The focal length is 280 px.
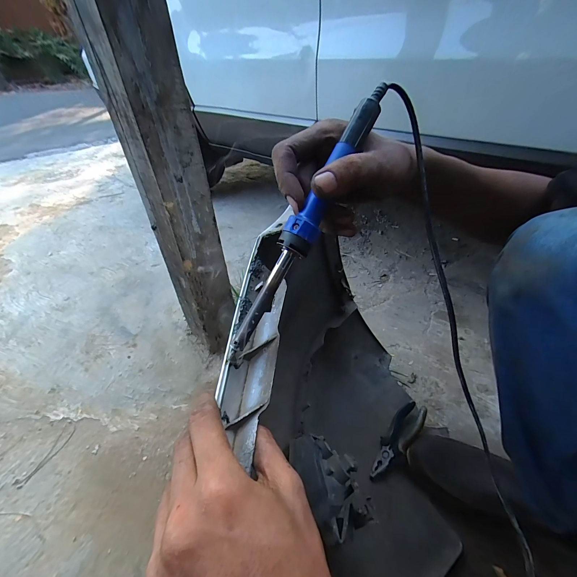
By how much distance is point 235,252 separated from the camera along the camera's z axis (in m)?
1.05

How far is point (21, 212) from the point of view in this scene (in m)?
1.61

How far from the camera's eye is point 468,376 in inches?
25.83

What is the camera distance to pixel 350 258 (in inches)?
42.77

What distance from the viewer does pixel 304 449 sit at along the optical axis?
415 mm

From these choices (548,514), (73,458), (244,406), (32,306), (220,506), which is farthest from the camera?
(32,306)

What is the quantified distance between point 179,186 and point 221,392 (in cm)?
39.9

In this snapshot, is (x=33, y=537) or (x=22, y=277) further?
(x=22, y=277)

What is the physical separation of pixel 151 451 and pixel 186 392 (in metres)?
0.13

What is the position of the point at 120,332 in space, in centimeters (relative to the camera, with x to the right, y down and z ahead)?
(-46.7, 12.2, 78.0)

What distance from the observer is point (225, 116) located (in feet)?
3.39

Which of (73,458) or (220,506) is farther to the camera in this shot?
(73,458)

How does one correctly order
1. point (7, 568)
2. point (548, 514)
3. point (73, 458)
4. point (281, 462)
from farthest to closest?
point (73, 458)
point (7, 568)
point (548, 514)
point (281, 462)

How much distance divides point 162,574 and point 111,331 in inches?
31.16

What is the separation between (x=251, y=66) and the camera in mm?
845

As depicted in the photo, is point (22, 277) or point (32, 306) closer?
point (32, 306)

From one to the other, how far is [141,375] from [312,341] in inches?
17.70

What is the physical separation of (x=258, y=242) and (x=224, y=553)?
8.66 inches

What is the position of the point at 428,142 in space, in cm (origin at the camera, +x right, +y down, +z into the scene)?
(31.3, -32.5, 62.3)

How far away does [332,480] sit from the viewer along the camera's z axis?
38.6 centimetres

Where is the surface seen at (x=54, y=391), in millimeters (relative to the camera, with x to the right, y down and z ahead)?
(-565, 249, 675)

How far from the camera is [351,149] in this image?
209 millimetres

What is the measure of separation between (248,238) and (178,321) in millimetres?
472
